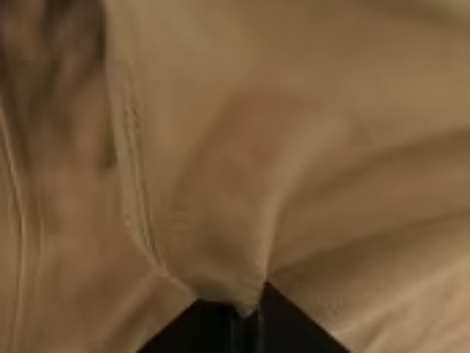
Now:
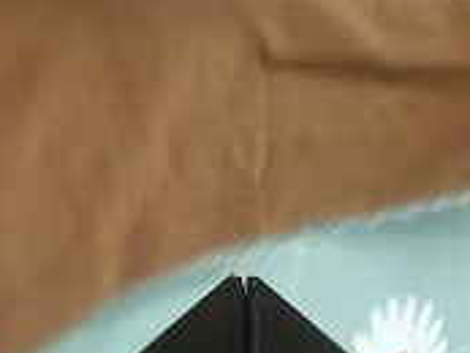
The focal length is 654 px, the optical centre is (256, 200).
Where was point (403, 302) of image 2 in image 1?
out of view
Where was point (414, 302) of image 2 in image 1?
out of view
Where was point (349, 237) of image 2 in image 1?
out of view
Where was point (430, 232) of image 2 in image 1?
out of view
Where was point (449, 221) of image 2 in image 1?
out of view
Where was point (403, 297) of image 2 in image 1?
out of view
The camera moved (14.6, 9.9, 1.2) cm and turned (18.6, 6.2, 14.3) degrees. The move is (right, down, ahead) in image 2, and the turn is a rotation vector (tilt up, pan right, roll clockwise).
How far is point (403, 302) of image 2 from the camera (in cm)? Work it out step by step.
Match in image 1: out of view, so can't triangulate
Depth by eye ≈ 43.0 cm
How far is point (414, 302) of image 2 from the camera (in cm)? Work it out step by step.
Match in image 1: out of view, so can't triangulate
Depth by eye ≈ 43.8 cm
